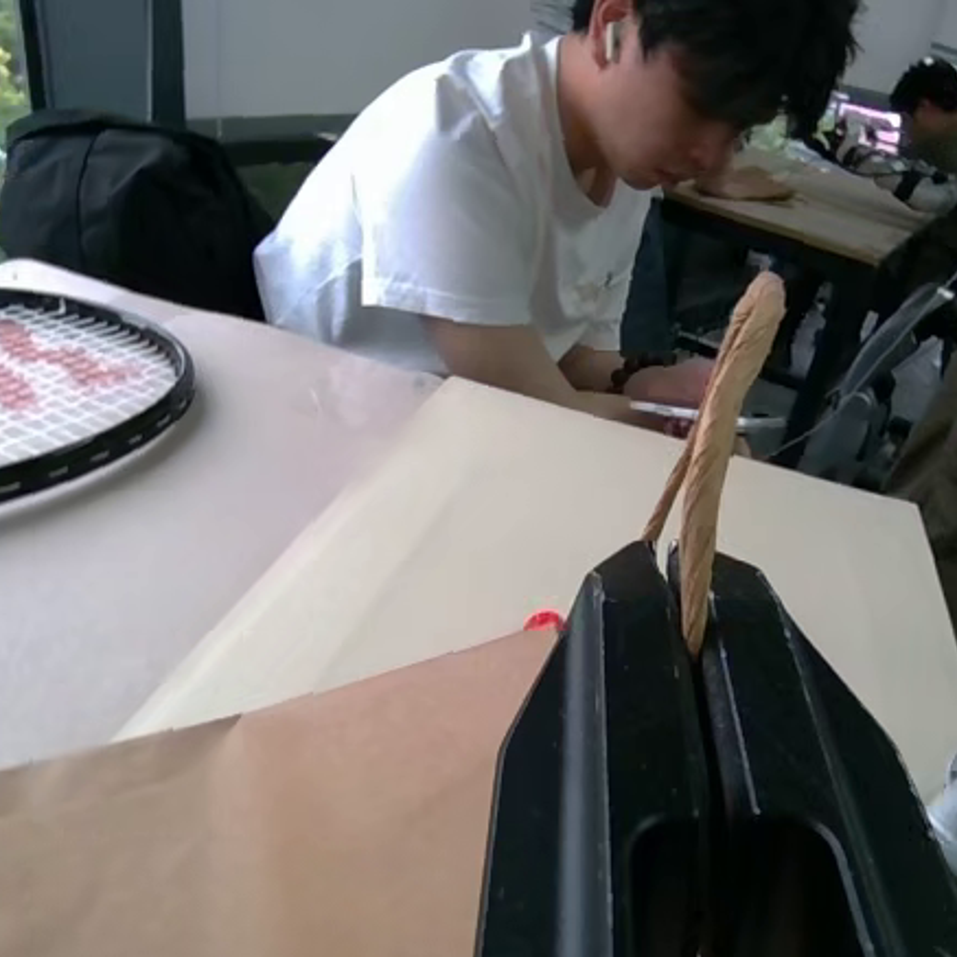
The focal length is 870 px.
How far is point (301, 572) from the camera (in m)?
0.455
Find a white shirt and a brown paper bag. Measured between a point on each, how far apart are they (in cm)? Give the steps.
White shirt: pixel (445, 209), depth ≈ 73.4 cm
Brown paper bag: pixel (191, 842), depth ≈ 28.0 cm
Difference across the image ≈ 37.4 cm
Depth difference = 73.4 - 28.0 = 45.4 cm
Distance = √(difference across the image² + depth difference²) = √(37.4² + 45.4²) = 58.8 cm
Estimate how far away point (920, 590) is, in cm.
52.7
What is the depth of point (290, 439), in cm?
56.2
